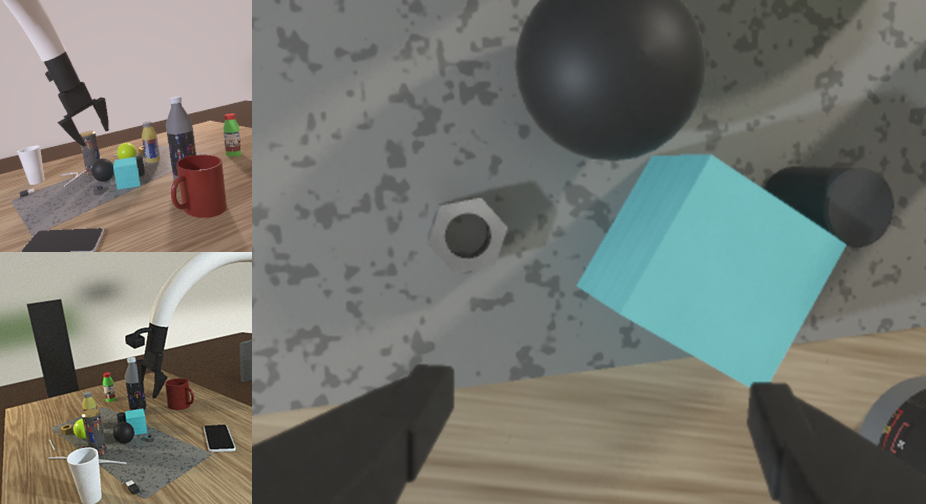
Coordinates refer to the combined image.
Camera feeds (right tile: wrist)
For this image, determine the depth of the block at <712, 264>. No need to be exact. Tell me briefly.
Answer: 268 mm from the camera.
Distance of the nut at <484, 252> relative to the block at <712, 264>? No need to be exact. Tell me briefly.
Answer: Looks like 85 mm.
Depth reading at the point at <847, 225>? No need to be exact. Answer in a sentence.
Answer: Its depth is about 289 mm.
